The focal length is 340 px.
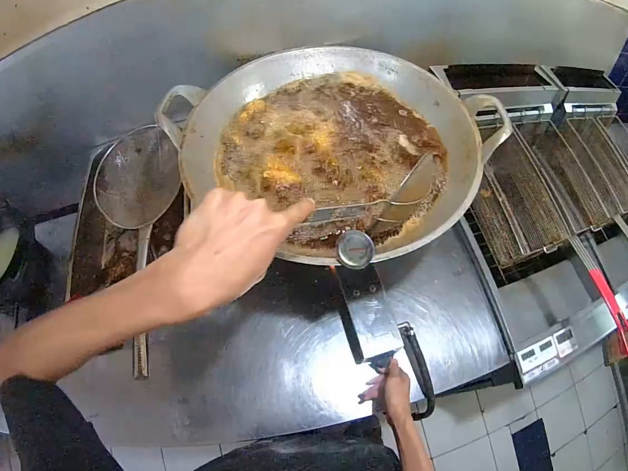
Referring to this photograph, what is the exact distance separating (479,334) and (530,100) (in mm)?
615

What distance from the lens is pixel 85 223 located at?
2.569 feet

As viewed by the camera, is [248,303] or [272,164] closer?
[272,164]

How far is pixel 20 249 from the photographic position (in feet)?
2.150

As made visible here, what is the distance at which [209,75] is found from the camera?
0.738 metres

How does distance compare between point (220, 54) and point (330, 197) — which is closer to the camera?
point (330, 197)

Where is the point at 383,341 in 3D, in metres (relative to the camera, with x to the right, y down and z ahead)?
(0.137, 0.211, 0.650)

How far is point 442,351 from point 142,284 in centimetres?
65.2

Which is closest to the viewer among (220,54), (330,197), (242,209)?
(242,209)

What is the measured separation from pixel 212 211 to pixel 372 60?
2.197 ft

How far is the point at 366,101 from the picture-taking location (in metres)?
0.737

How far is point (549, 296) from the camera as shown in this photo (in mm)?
771

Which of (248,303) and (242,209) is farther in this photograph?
(248,303)

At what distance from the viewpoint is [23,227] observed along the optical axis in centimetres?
65.4

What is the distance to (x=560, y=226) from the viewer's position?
2.513 ft

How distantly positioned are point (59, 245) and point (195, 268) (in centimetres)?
98.3

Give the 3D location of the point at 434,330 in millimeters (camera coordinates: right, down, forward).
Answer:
(265, 213, 708)

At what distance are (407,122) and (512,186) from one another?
0.381 metres

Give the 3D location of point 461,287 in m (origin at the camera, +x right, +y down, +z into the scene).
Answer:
(0.355, 0.129, 0.769)

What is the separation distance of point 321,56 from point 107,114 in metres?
0.564

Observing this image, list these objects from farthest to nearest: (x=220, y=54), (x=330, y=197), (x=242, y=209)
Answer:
(x=220, y=54), (x=330, y=197), (x=242, y=209)

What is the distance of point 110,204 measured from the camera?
785 mm

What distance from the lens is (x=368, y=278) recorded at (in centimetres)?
68.7
